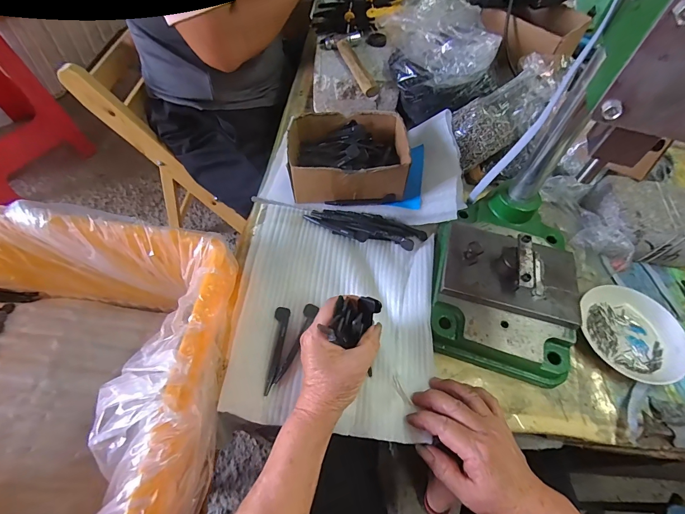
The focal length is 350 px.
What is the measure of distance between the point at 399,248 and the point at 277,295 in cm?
17.0

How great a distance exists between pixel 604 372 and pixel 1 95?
1707 mm

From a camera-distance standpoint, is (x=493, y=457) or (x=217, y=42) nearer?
(x=493, y=457)

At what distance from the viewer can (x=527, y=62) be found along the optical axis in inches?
17.96

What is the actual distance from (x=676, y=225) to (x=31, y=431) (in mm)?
857

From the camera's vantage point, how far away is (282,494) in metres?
0.26

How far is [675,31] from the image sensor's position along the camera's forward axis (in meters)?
0.18

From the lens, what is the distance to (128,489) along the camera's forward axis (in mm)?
279

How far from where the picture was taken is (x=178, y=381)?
0.33 meters

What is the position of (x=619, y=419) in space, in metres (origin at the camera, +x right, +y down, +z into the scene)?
(0.287, 0.168, 0.362)

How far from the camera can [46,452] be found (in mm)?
436

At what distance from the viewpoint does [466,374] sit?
1.250 ft

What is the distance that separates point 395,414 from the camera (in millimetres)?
352

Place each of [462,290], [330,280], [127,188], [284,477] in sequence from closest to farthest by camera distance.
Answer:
1. [284,477]
2. [462,290]
3. [330,280]
4. [127,188]

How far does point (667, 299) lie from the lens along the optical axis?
1.472 ft

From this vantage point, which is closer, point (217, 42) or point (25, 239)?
point (25, 239)

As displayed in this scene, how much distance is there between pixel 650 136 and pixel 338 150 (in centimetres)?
34.2

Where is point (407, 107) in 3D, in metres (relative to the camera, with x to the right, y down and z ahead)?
(0.108, -0.247, 0.577)

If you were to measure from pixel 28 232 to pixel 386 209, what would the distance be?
44.2 centimetres

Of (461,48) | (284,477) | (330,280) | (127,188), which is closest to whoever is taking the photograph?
(284,477)

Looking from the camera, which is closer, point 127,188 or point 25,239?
point 25,239

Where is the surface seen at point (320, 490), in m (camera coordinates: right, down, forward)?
(-0.023, 0.249, 0.373)

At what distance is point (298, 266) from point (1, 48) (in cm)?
105.9
